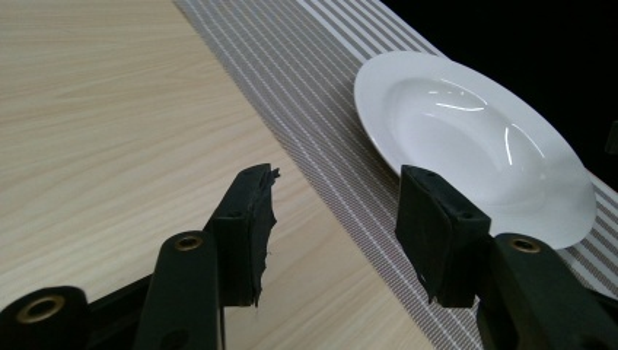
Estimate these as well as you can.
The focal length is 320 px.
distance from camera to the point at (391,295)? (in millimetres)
About 191 mm from the camera.
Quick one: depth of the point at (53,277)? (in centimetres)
Roughly 14.8 cm.
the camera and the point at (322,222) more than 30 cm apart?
No.
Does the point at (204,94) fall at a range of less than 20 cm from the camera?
No.
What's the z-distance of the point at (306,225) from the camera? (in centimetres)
Its depth is about 20.5 cm.
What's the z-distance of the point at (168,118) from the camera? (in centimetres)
It's about 22.6 cm away.
